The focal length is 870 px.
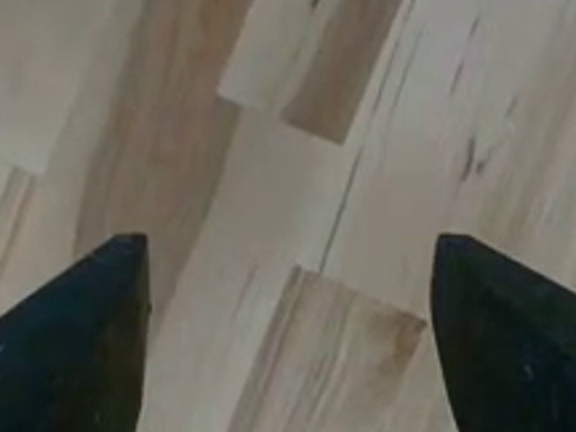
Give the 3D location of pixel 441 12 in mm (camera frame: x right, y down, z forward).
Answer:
(47, -63, 265)

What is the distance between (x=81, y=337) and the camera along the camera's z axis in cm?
7.6

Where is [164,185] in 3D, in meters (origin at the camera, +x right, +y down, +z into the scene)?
(-0.040, -0.010, 0.278)

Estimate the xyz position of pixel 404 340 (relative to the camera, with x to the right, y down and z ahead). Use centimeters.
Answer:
(3.5, 3.7, 27.0)

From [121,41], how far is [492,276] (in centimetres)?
20.9

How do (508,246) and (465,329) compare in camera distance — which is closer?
(465,329)

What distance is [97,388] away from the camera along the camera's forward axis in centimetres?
7.8

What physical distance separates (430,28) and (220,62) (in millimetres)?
67

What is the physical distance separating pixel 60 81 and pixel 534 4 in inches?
6.03

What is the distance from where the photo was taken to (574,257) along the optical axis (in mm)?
263

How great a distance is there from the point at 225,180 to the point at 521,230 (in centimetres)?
9.1

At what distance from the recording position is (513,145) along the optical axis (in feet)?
0.86

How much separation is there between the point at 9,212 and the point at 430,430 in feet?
0.50

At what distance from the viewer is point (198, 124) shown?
0.28m

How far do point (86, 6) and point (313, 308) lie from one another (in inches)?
4.85

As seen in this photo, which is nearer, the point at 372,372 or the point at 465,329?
the point at 465,329

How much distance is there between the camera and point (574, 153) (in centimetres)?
26.2

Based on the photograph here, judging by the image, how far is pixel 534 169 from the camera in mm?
263

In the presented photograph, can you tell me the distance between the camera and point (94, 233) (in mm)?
282

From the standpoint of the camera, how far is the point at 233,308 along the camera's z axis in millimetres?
277

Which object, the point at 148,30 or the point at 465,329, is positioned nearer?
the point at 465,329
